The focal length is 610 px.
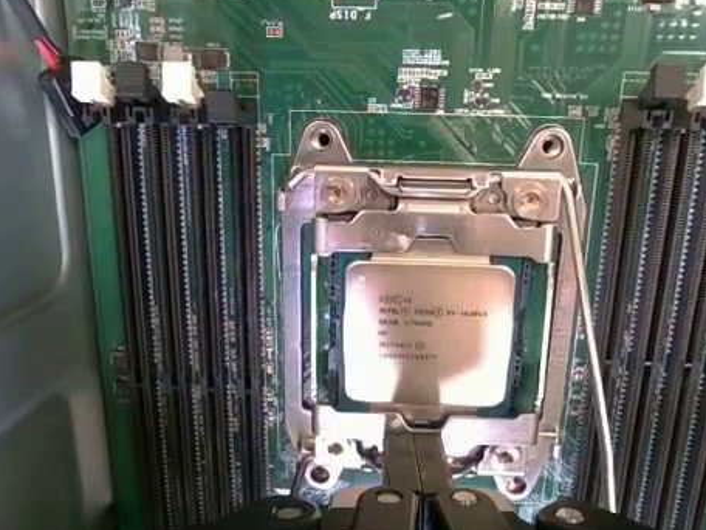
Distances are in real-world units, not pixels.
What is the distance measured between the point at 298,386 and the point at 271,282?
0.097ft

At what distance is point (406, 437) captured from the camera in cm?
14.4

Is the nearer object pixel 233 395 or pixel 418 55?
pixel 418 55

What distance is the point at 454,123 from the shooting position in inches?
5.84

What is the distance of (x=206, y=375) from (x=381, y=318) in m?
0.053

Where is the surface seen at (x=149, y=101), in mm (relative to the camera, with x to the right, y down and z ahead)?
(-46, -37, 138)

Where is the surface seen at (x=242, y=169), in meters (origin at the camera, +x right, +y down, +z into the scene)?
(-0.028, -0.024, 0.154)

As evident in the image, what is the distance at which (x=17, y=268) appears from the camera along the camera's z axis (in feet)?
0.460

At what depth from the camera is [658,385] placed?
0.513 feet

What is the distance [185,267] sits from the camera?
0.532 feet

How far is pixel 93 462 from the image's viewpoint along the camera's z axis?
177 millimetres

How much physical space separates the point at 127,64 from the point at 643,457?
0.532ft

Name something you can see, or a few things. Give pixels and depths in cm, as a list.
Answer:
- green board (335,59): 14.7 cm
- cpu (426,329): 15.3 cm

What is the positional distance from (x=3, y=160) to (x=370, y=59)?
0.280 feet

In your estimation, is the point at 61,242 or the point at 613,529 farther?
the point at 61,242

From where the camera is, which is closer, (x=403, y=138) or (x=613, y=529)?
(x=613, y=529)

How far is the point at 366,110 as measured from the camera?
149 mm

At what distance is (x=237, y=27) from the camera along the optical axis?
0.483 feet
